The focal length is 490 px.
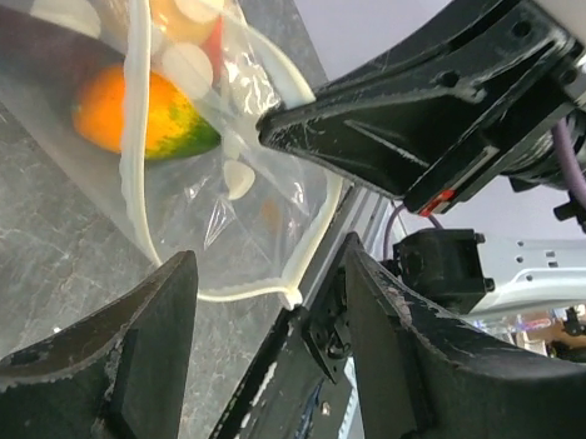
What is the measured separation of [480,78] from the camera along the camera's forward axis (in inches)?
7.68

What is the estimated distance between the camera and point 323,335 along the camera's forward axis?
0.474 meters

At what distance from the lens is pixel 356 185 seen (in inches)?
27.42

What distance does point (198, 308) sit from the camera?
34.6 cm

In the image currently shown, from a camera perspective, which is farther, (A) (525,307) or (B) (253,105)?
(A) (525,307)

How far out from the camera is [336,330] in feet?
1.609

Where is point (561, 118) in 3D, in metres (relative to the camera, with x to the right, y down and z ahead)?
(0.113, -0.043, 0.206)

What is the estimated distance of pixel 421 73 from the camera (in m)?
0.204

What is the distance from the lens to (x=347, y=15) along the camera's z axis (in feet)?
2.241

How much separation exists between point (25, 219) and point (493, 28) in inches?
9.41

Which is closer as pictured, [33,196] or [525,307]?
[33,196]

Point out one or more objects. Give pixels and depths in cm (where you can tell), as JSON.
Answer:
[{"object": "orange-green fruit", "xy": [167, 120], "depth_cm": 26.5}, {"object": "zip strip", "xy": [135, 149]}, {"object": "bag", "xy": [55, 35]}]

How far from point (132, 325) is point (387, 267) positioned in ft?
1.451

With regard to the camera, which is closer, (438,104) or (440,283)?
(438,104)

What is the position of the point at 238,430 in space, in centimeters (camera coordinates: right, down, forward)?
(-3.9, 15.0, 35.1)

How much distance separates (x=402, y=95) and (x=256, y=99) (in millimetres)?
62

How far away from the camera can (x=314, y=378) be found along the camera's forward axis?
0.453 m

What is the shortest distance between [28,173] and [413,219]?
0.659 meters
